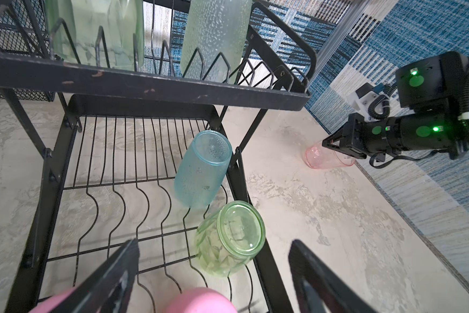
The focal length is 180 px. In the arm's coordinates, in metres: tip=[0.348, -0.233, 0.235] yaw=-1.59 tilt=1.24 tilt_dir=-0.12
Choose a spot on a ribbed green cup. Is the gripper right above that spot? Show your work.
Ribbed green cup: pixel (230, 239)
Spot straight below the gripper: (166, 298)
Offset right in the image ≈ 0.056 m
Offset up in the image ≈ 0.043 m
Image right, in the arm's axes = (cos(yaw), sin(yaw)) = (cos(-1.59), sin(-1.59)) = (-0.019, -1.000)
Image up, in the arm's axes = (-sin(yaw), cos(yaw)) = (1.000, -0.019)
Move = offset right * image right + offset up * image up = 0.056 * (-0.019, -1.000) + 0.043 * (1.000, -0.019) = (0.042, -0.057) m
Goal = tip + move = (0.348, -0.233) + (0.042, -0.057) = (0.390, -0.290) m
Distance to move = sqrt(0.042^2 + (-0.057)^2) = 0.071 m
Lined up (within 0.02 m)? 0.071 >= 0.02, so no
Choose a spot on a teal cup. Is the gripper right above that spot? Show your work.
Teal cup: pixel (202, 170)
Spot straight below the gripper: (166, 298)
Offset right in the image ≈ 0.016 m
Offset up in the image ≈ 0.118 m
Image right, in the arm's axes = (cos(yaw), sin(yaw)) = (cos(-1.59), sin(-1.59)) = (-0.019, -1.000)
Image up, in the arm's axes = (-sin(yaw), cos(yaw)) = (1.000, -0.019)
Move = offset right * image right + offset up * image up = 0.016 * (-0.019, -1.000) + 0.118 * (1.000, -0.019) = (0.118, -0.018) m
Goal = tip + move = (0.348, -0.233) + (0.118, -0.018) = (0.466, -0.251) m
Distance to move = sqrt(0.118^2 + (-0.018)^2) = 0.119 m
Lined up (within 0.02 m)? 0.119 >= 0.02, so no
